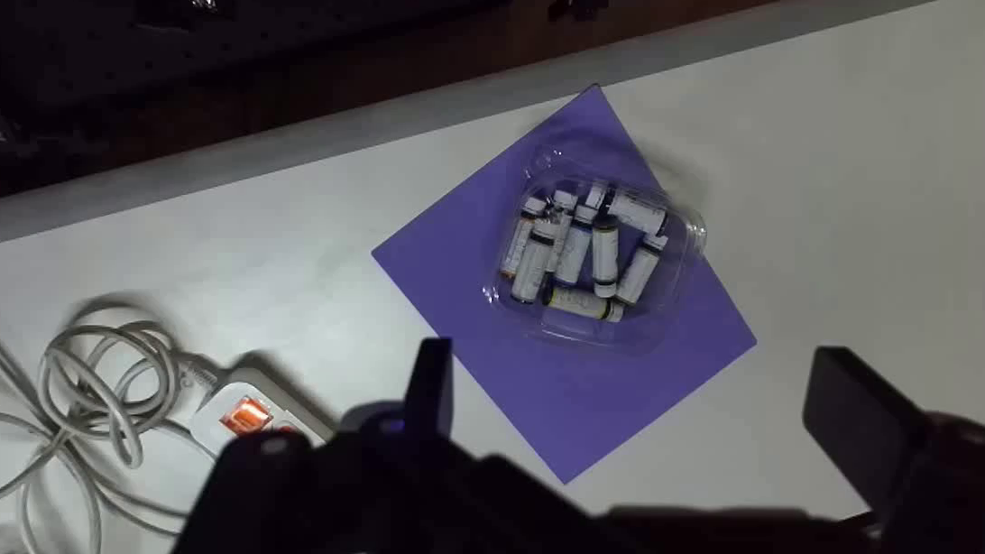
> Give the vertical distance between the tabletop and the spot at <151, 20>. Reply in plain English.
Its height is 23 mm.
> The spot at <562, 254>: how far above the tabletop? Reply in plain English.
It's 32 mm up.
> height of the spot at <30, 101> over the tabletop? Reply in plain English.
Its height is 18 mm.
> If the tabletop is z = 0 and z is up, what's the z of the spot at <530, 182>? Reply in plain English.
Its height is 0 mm.
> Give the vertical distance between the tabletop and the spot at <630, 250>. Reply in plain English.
Its height is 19 mm.
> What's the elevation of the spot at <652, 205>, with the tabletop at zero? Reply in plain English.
It's 32 mm up.
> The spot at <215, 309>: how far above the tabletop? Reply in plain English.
Its height is 0 mm.
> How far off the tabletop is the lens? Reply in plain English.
It's 613 mm up.
